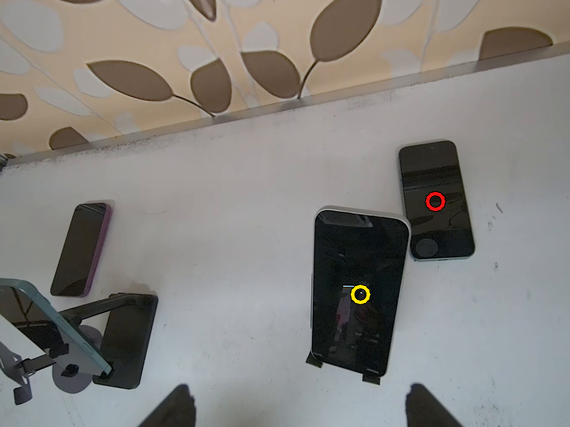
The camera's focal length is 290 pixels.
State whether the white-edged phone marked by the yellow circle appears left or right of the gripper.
Right.
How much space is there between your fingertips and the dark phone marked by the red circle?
About 33.1cm.
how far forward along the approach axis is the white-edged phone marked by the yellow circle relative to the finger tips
About 13.2cm.
